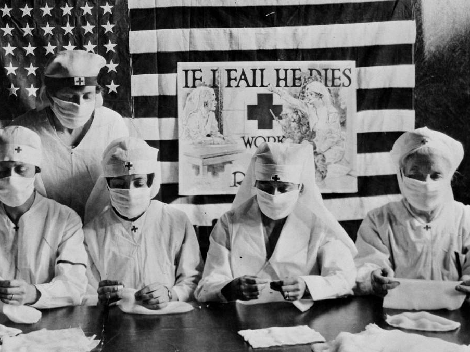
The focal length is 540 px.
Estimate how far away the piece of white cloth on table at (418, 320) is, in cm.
274.4
